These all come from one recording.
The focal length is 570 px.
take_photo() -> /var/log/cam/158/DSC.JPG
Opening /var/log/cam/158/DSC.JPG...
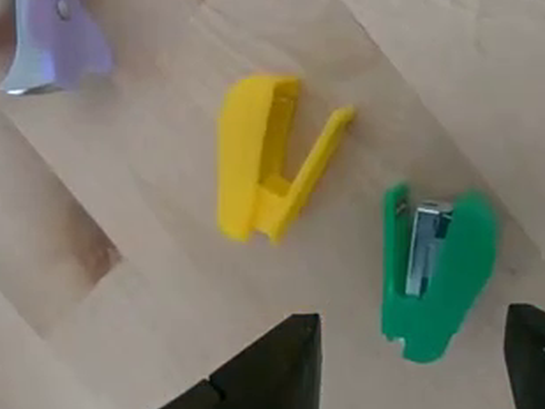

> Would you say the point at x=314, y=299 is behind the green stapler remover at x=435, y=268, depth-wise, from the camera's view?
yes
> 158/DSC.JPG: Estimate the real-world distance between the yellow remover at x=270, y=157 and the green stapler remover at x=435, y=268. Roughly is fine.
about 0.05m
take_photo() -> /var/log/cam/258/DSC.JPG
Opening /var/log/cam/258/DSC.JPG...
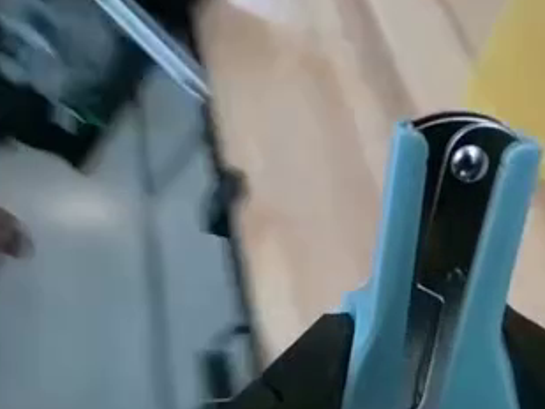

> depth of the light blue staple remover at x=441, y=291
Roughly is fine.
about 0.08m
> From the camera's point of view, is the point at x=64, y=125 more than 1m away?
no
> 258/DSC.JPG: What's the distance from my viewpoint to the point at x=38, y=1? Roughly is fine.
about 0.66m
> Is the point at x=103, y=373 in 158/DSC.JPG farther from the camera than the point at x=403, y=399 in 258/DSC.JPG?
yes
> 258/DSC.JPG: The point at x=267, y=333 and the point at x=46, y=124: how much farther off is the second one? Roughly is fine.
about 0.31m
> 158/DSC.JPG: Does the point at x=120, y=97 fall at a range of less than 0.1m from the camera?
no
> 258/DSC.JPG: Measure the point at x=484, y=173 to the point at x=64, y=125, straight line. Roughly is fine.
about 0.71m
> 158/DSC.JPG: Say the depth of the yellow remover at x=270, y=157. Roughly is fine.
about 0.13m
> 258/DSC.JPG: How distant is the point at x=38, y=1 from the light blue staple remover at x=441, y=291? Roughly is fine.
about 0.67m
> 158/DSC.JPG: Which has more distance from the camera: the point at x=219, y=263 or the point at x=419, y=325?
the point at x=219, y=263
